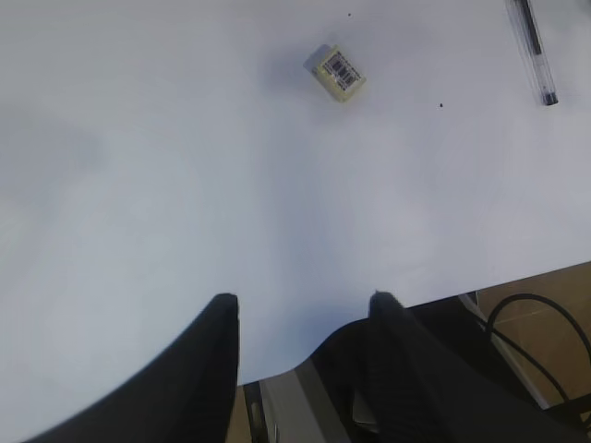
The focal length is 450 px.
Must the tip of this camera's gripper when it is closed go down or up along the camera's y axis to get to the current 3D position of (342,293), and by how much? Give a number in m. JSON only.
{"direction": "down", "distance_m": 0.033}

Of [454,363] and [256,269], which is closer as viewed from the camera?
[454,363]

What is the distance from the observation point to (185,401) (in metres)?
0.07

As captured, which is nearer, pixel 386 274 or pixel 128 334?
pixel 128 334

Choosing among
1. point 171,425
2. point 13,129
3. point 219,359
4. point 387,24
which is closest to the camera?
point 171,425

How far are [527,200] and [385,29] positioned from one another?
172mm

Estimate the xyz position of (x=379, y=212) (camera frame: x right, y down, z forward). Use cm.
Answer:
(6.2, 0.5, 33.8)

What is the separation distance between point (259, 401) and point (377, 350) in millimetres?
320

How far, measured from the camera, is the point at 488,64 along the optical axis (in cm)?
34.2

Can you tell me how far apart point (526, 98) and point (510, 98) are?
0.01 meters

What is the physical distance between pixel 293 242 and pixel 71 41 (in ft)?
0.65

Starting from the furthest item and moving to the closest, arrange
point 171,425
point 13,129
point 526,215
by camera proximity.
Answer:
1. point 526,215
2. point 13,129
3. point 171,425

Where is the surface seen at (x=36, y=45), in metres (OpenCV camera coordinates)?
(-0.165, -0.102, 0.291)

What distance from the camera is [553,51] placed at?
0.35 meters

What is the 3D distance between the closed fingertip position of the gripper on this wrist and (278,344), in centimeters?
22.5

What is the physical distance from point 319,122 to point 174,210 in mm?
119

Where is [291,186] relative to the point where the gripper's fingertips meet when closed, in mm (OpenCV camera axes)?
(-6, -46, 204)

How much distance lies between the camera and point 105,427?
0.211 ft

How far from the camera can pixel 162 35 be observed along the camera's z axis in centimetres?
30.3

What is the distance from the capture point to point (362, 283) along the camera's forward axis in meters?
0.34

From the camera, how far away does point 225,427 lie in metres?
0.10

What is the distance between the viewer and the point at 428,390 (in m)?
0.07

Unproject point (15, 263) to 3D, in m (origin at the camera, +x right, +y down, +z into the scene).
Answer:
(-0.183, 0.037, 0.300)

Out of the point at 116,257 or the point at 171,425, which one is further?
the point at 116,257

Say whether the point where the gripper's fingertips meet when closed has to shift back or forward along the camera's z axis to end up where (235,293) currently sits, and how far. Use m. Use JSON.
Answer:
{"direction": "forward", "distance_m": 0.204}

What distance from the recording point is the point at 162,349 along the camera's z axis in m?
0.32

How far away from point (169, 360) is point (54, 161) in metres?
0.26
